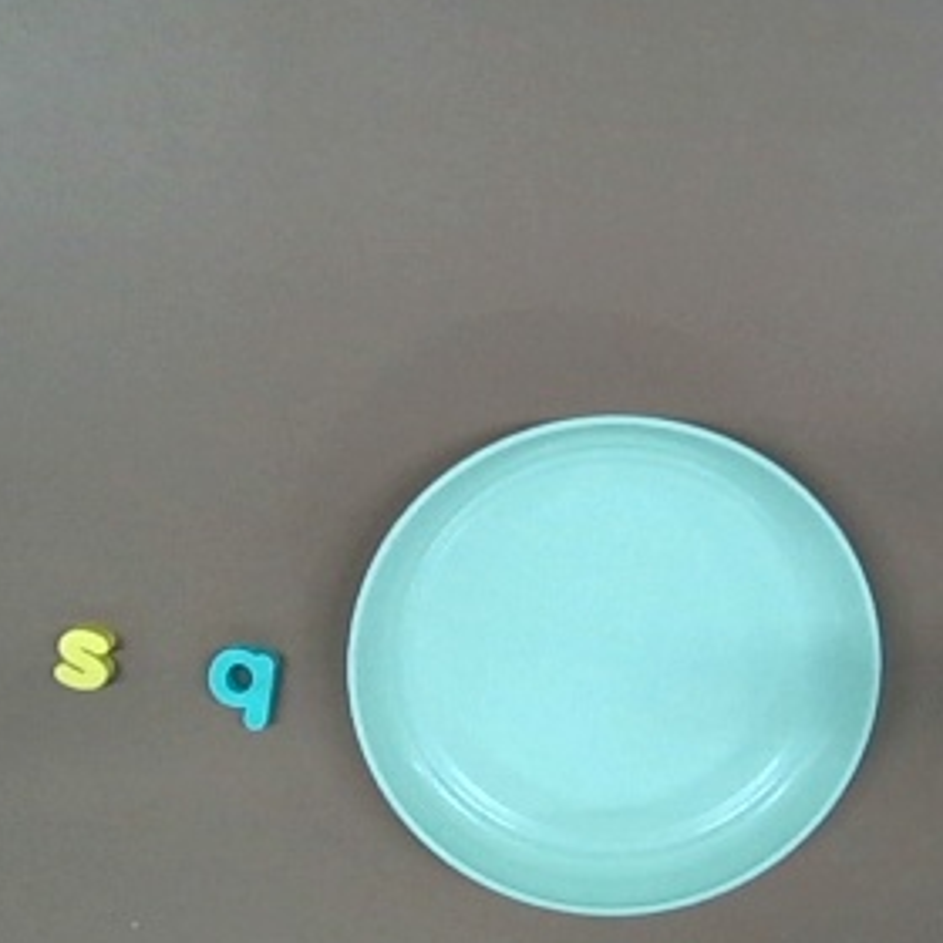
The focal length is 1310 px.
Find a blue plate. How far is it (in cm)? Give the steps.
Location: (611, 661)
Endpoints: (431, 848), (797, 481)
Size in pixels = sqrt((797 - 431)**2 + (848 - 481)**2) = 518 px
True size ~ 19.9 cm
Distance from the camera = focal length * true size / size in pixels = 1310 * 19.9 / 518 = 50.3 cm
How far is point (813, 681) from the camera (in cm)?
50.3
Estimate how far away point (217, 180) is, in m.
0.461
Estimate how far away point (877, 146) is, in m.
0.462
